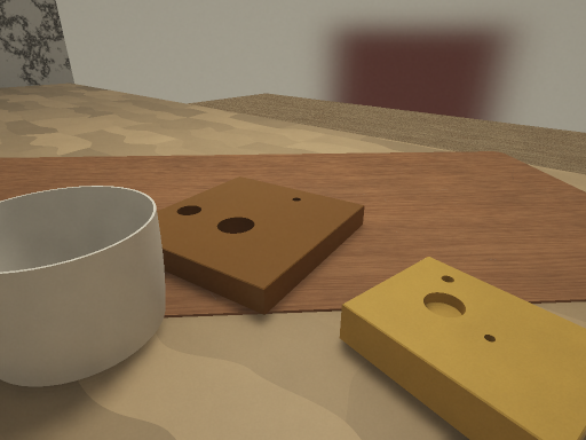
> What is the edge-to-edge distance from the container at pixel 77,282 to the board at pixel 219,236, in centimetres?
around 1.1 cm
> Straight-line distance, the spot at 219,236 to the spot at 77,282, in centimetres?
around 10.0 cm
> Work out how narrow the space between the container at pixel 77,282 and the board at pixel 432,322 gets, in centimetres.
around 8.2 cm
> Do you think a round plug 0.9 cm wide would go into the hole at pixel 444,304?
yes
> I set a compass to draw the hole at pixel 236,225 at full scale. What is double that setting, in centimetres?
around 2.4 cm
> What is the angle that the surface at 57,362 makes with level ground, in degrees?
around 84°
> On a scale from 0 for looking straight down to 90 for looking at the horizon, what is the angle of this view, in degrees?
around 65°
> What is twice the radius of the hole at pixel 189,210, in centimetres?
around 1.7 cm
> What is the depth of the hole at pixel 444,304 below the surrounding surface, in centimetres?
around 0.5 cm
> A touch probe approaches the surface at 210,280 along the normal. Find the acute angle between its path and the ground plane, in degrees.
around 0°
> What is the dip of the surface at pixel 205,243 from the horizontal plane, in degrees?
around 0°
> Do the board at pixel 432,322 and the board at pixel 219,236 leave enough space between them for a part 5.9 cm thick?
no
